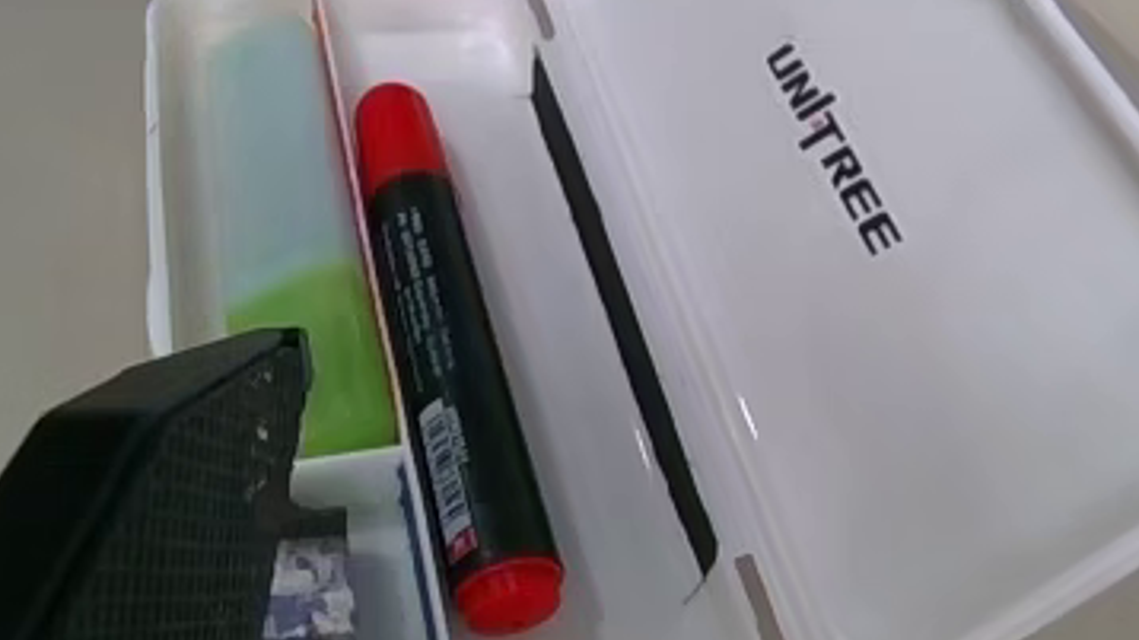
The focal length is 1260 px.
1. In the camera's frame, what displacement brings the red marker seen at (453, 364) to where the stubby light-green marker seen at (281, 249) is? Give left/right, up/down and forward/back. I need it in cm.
3.6 left, 2.1 up, 1.3 forward
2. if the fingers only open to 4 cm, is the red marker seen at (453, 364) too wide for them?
No.
